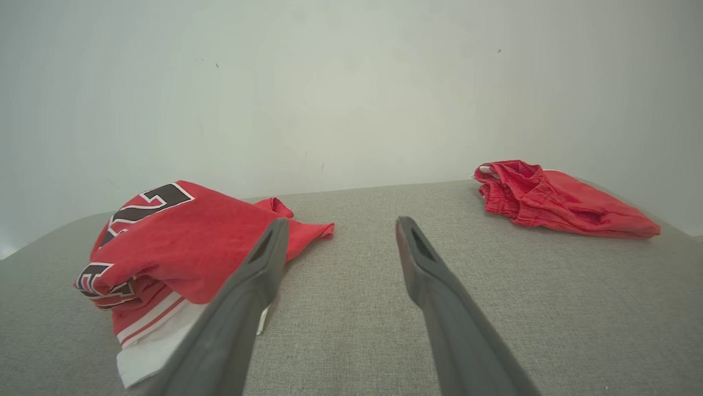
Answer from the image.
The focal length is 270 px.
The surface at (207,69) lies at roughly 0.560 m from the camera.
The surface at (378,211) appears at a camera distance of 0.390 m.
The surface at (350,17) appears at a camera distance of 0.506 m.
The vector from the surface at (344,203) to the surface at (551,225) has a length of 0.273 m.
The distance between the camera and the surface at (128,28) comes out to 0.533 m.
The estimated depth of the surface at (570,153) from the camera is 0.585 m.
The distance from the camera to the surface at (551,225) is 0.296 m.
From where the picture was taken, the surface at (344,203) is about 0.429 m away.
